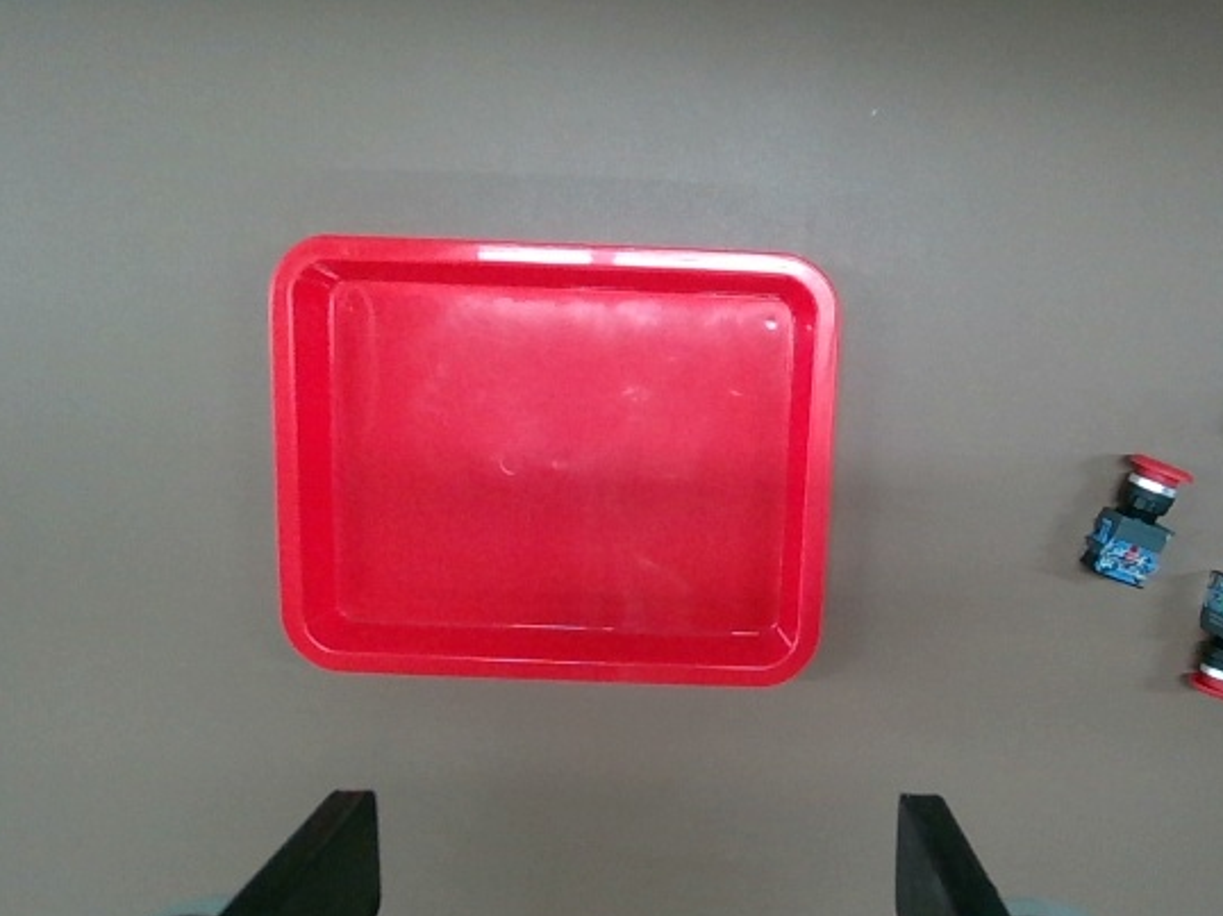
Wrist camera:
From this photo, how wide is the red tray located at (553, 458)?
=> 334 millimetres
